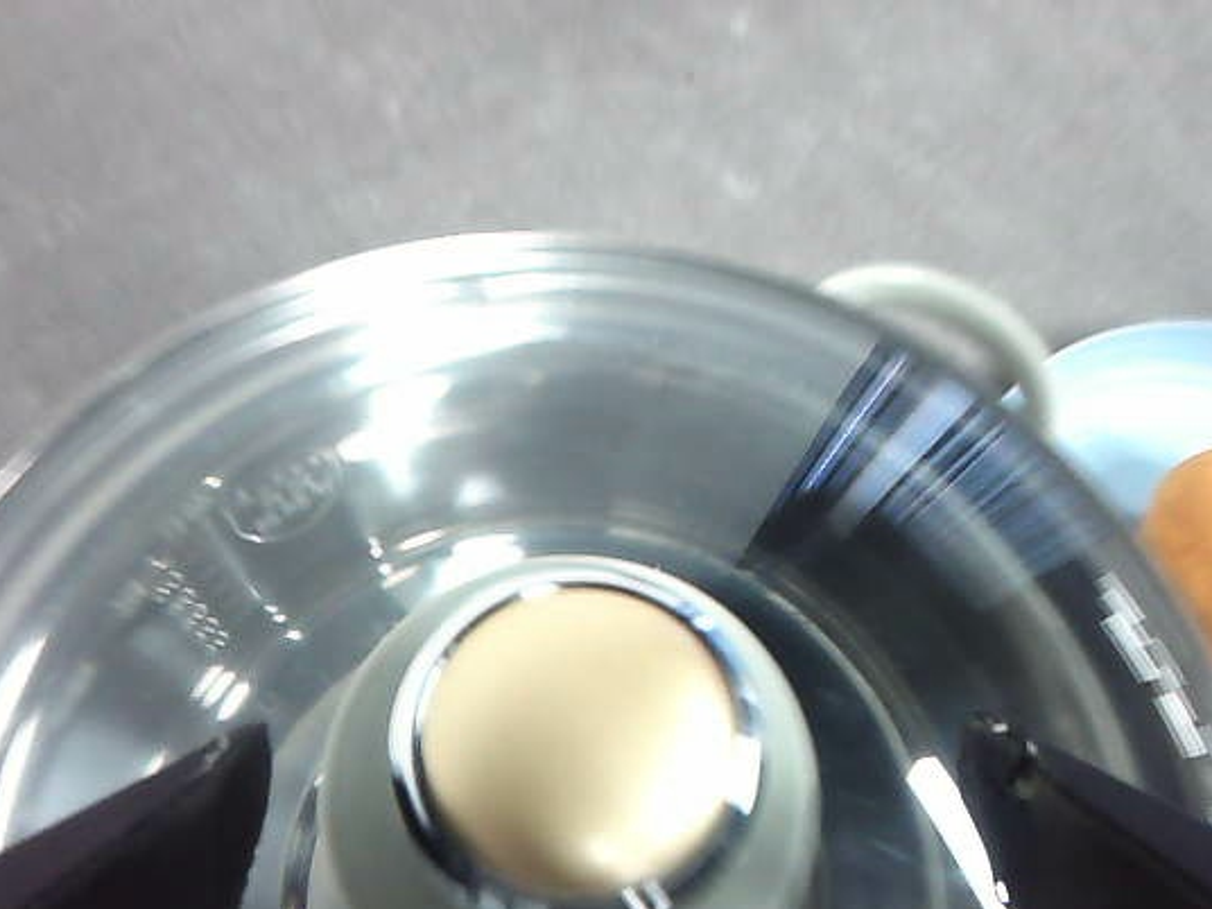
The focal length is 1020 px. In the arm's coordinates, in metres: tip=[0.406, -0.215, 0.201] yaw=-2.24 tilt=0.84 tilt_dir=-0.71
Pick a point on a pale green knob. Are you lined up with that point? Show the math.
Pale green knob: pixel (584, 747)
Where the gripper would land if lowered vertically: (619, 751)
Offset right in the image ~ -0.005 m
Offset up in the image ~ -0.002 m
Image right, in the arm's axes = (cos(yaw), sin(yaw)) = (cos(-2.24), sin(-2.24)) = (-0.620, -0.784)
Image up, in the arm's axes = (-sin(yaw), cos(yaw)) = (0.784, -0.620)
Move = offset right * image right + offset up * image up = -0.005 * (-0.620, -0.784) + (-0.002) * (0.784, -0.620) = (0.002, 0.005) m
Goal = tip + move = (0.406, -0.215) + (0.002, 0.005) = (0.408, -0.210) m
Distance to move = sqrt(0.002**2 + 0.005**2) = 0.005 m
Lined up (within 0.02 m)? 0.005 < 0.02, so yes
